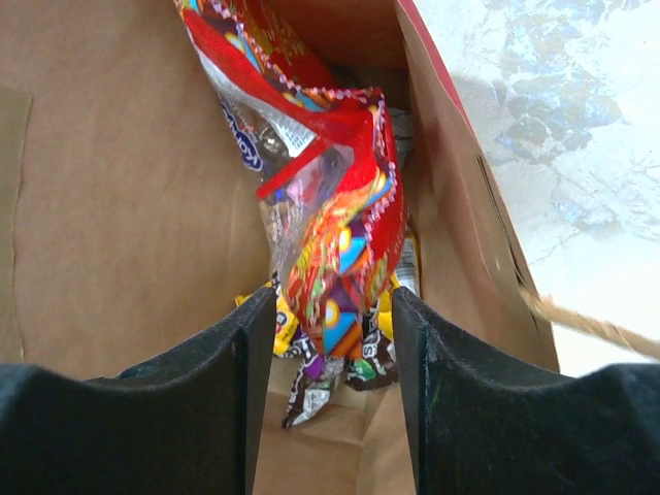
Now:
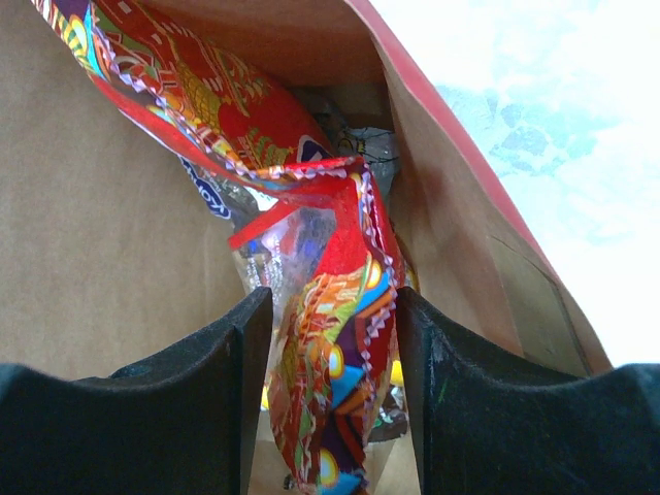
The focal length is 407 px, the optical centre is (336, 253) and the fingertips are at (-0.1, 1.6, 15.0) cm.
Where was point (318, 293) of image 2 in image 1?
[334, 204]
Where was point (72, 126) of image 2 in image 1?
[146, 67]
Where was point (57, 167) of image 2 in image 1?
[130, 99]
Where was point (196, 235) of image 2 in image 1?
[227, 188]
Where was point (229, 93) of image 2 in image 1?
[279, 45]
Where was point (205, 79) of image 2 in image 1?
[264, 30]
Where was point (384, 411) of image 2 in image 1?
[378, 363]
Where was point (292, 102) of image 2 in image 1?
[326, 70]
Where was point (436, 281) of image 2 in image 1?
[435, 241]
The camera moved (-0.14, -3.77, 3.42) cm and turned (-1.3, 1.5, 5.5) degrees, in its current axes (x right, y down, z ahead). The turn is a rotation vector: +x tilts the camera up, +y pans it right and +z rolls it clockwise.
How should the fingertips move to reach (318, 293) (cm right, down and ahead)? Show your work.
Same point in image 1: (334, 204)
Lens distortion: small
Corrected for the turn = (334, 204) rotated by (1.3, -1.5, -5.5) degrees = (318, 196)
Disparity in y = 196 - 293 = -97 px
Pixels from centre = 196 - 253 = -57 px
Depth = (focal length · move down - pixels from centre · move ahead) / disparity = (407 · (-3.77) - (-57) · 3.42) / (-97) = (-1534.39 - (-194.94)) / (-97) = -1339.45 / (-97) = 13.8 cm
Right of the camera = (x - centre x) · depth / focal length = (318 - 336) · 13.8 / 407 = -0.6 cm
Down from the camera = (y - centre y) · depth / focal length = (293 - 253) · 13.8 / 407 = 1.4 cm
From the fingertips = (right, down, depth) - fingertips = (-0.6, 1.4, 13.8) - (-0.1, 1.6, 15.0) = (-0.5, -0.2, -1.2) cm
Is that point where the fingertips would close? maybe
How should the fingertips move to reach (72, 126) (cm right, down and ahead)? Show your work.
Same point in image 1: (146, 67)
Lens distortion: small
Corrected for the turn = (146, 67) rotated by (1.3, -1.5, -5.5) degrees = (113, 73)
Disparity in y = 73 - 126 = -53 px
Pixels from centre = 73 - 253 = -180 px
Depth = (focal length · move down - pixels from centre · move ahead) / disparity = (407 · (-3.77) - (-180) · 3.42) / (-53) = (-1534.39 - (-615.6)) / (-53) = -918.79 / (-53) = 17.3 cm
Right of the camera ≈ -11.5 cm
Down from the camera ≈ -5.4 cm
From the fingertips = (right, down, depth) - fingertips = (-11.5, -5.4, 17.3) - (-0.1, 1.6, 15.0) = (-11.4, -7.0, 2.3) cm
Is that point where the fingertips would close? no
